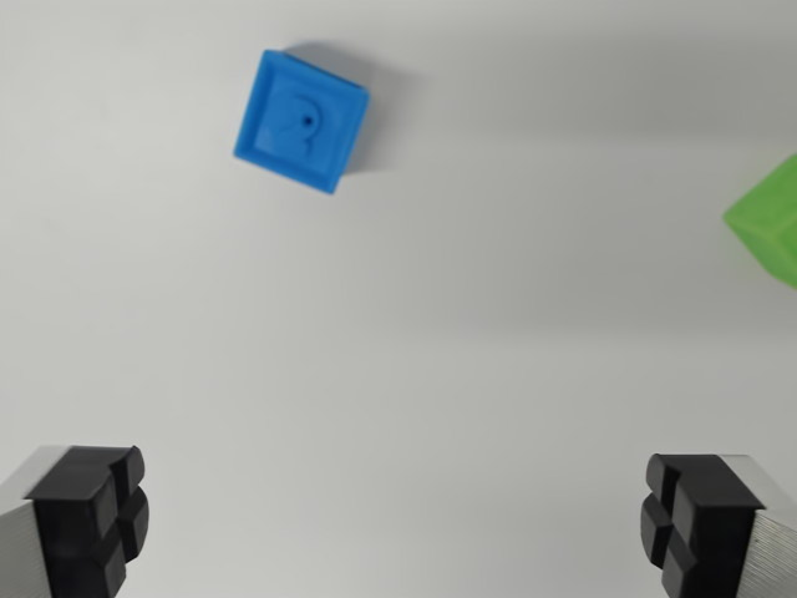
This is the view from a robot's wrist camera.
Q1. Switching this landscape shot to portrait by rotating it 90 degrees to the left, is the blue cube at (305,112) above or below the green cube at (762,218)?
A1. below

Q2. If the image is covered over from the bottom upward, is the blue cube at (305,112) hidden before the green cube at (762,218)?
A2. no

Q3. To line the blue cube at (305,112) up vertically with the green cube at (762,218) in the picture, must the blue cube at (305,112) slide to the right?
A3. yes

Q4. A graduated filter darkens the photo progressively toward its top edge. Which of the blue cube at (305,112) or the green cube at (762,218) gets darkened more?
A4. the blue cube

